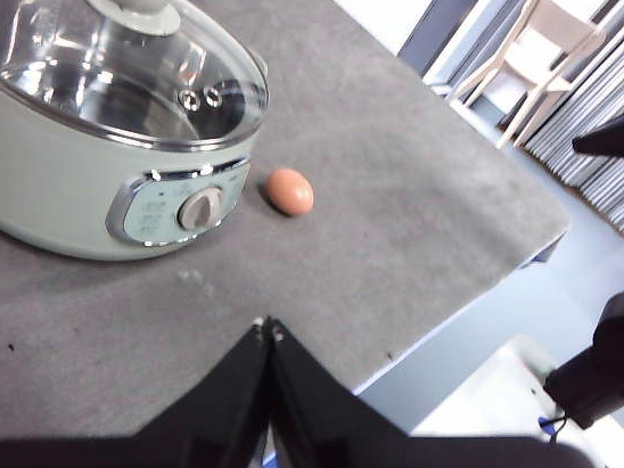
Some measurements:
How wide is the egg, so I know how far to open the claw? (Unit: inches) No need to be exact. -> 2 inches
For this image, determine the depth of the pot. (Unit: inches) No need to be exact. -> 13 inches
